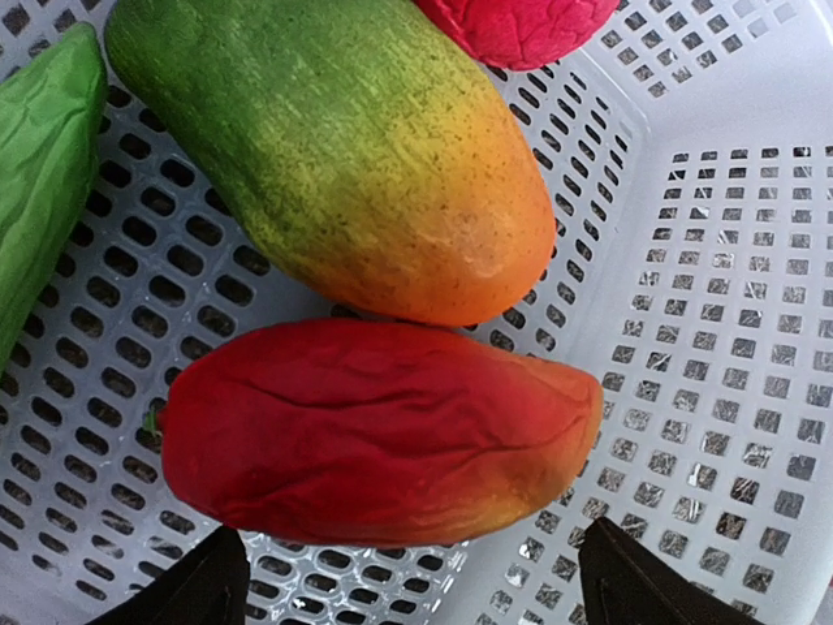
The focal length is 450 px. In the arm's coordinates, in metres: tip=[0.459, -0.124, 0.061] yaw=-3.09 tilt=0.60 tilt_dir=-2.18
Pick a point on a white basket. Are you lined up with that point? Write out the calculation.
White basket: at (681, 133)
Spot straight below the gripper: (368, 500)
Gap right in the picture ≈ 0.136 m
Gap up in the picture ≈ 0.133 m
Picture right, in the arm's axes = (cos(yaw), sin(yaw)) = (cos(-3.09), sin(-3.09)) = (-0.999, -0.052)
Picture up, in the arm's axes = (-sin(yaw), cos(yaw)) = (0.052, -0.999)
Move = gap right × picture right + gap up × picture up = 0.136 × (-0.999, -0.052) + 0.133 × (0.052, -0.999) = (-0.129, -0.140) m
New position = tip + move = (0.459, -0.124) + (-0.129, -0.140) = (0.330, -0.264) m
Distance to move = √((-0.129)² + (-0.140)²) = 0.190 m
Lined up (within 0.02 m)? 0.190 ≥ 0.02, so no
